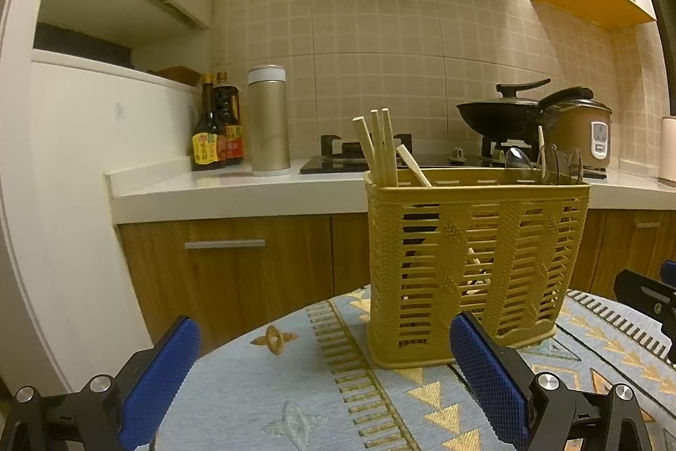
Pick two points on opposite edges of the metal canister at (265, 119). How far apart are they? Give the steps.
Physical size ≈ 6.9 cm
Edges: (248, 120), (287, 118)
Apparent size = √((287 - 248)² + (120 - 118)²) = 39 px
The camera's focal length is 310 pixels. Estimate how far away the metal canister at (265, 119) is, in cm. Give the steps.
Depth = focal length × physical size / apparent size = 310 × 6.9 / 39 = 54.8 cm
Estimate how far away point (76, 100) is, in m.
0.35
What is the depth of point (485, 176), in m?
0.25
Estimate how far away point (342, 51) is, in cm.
91.4
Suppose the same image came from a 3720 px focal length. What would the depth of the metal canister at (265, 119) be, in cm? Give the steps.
Depth = focal length × physical size / apparent size = 3720 × 6.9 / 39 = 658.2 cm
